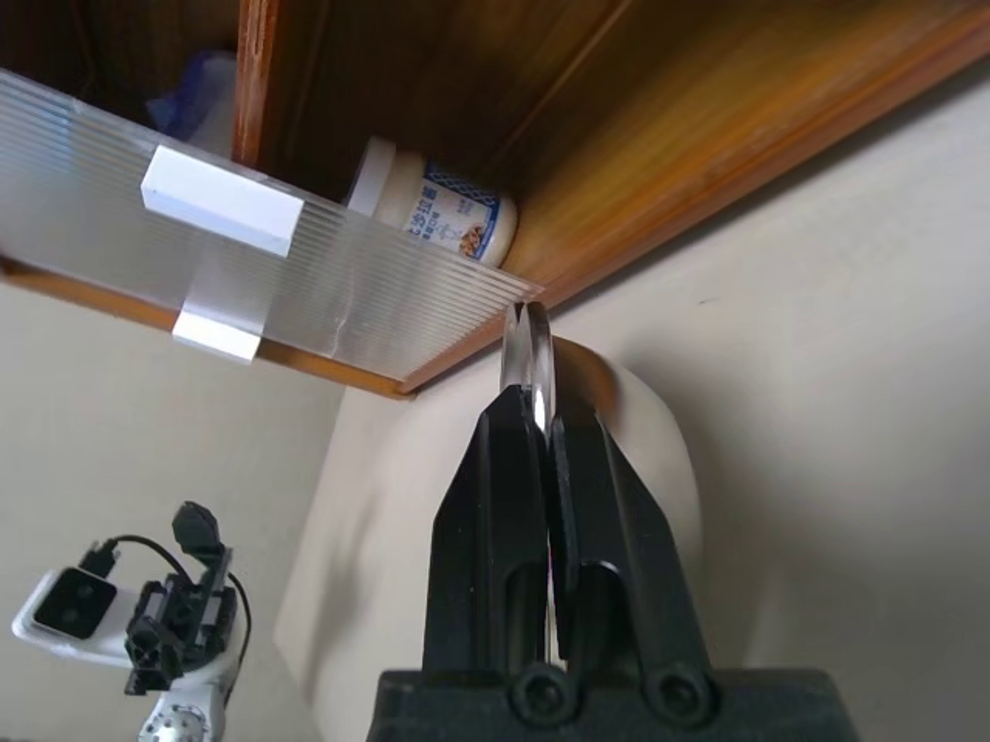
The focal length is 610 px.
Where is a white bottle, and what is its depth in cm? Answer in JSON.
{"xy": [399, 189], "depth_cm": 35.0}
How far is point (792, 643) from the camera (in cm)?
14.0
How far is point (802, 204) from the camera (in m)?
0.18
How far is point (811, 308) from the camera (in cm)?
16.4
